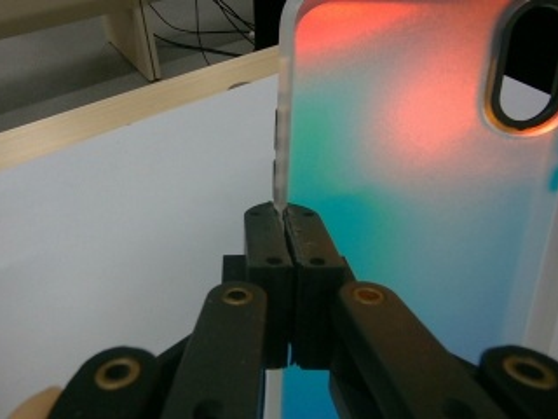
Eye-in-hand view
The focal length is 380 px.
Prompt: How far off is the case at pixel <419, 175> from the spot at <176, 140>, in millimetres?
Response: About 274 mm

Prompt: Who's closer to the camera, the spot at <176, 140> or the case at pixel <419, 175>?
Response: The case at pixel <419, 175>

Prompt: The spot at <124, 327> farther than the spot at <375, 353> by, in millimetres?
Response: About 171 mm

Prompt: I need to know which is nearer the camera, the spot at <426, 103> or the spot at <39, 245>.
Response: The spot at <426, 103>

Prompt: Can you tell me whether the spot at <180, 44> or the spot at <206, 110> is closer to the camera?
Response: The spot at <206, 110>

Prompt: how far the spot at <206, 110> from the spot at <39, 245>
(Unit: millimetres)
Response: About 207 mm

